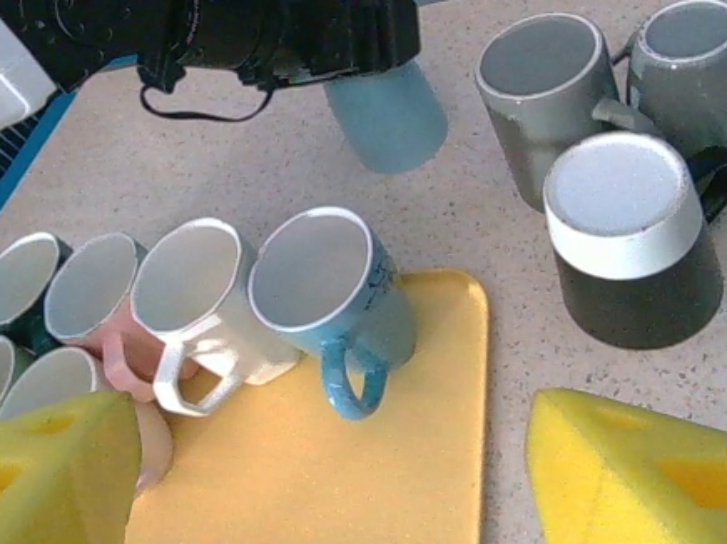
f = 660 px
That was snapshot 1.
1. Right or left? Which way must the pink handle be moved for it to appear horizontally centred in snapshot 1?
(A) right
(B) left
A
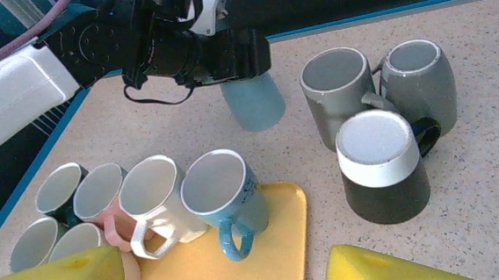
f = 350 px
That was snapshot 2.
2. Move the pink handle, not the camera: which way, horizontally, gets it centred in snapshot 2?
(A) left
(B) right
B
